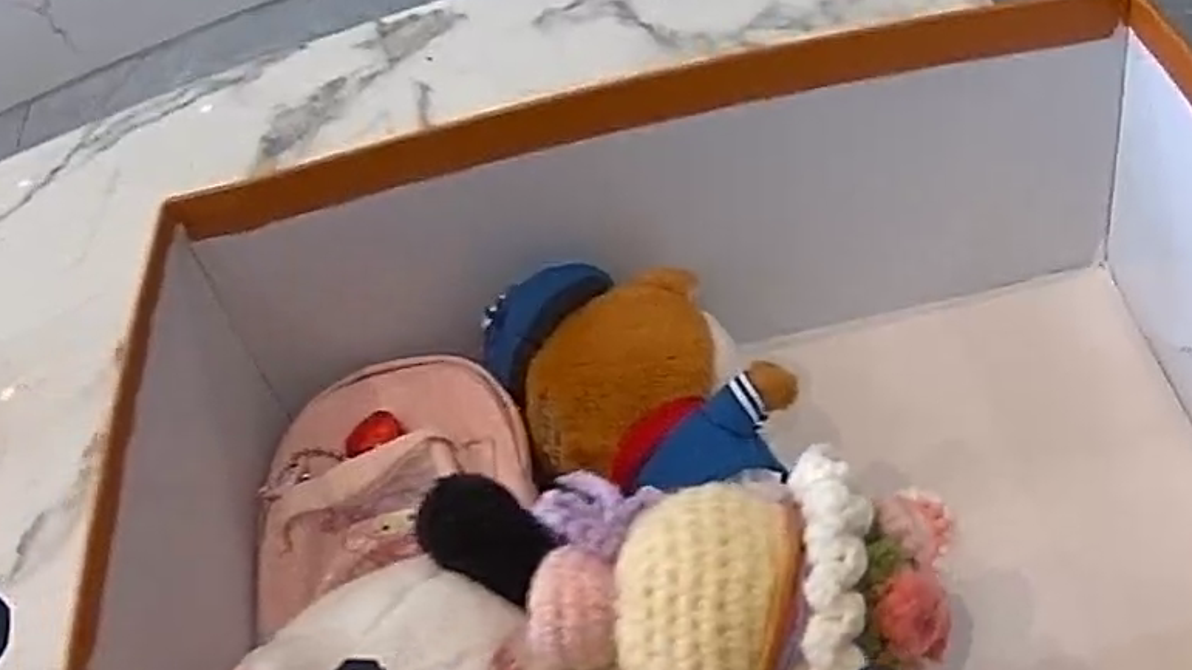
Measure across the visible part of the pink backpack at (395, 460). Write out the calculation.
Actual size: about 8.3 cm
Endpoints: (259, 532), (511, 401)
Size in pixels = sqrt((511 - 259)^2 + (532 - 401)^2) = 284 px
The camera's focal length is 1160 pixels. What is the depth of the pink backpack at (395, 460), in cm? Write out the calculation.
Depth = focal length * actual size / size in pixels = 1160 * 8.3 / 284 = 33.9 cm
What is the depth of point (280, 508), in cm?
32.6
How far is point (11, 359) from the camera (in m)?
0.474
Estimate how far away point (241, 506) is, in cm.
32.5
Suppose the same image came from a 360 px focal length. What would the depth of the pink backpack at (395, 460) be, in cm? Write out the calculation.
Depth = focal length * actual size / size in pixels = 360 * 8.3 / 284 = 10.5 cm
